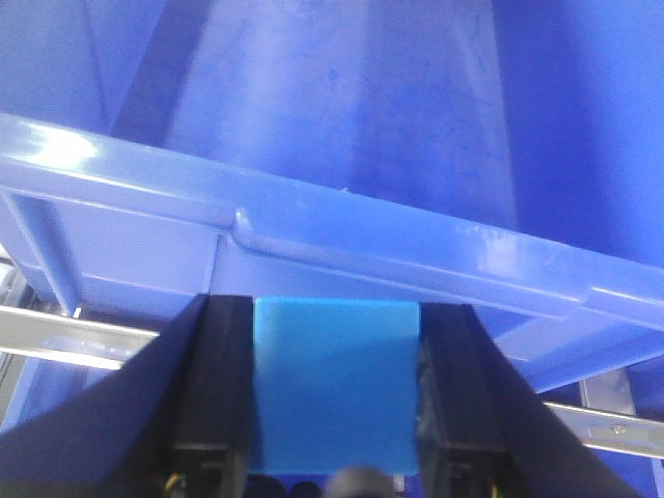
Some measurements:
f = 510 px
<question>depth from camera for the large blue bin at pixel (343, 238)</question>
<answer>The large blue bin at pixel (343, 238) appears at a camera distance of 163mm.</answer>
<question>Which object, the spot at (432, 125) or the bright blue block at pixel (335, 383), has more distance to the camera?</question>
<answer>Of the spot at (432, 125) and the bright blue block at pixel (335, 383), the more remote from the camera is the spot at (432, 125).</answer>
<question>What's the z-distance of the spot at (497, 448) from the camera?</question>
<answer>The distance between the lens and the spot at (497, 448) is 71mm.</answer>
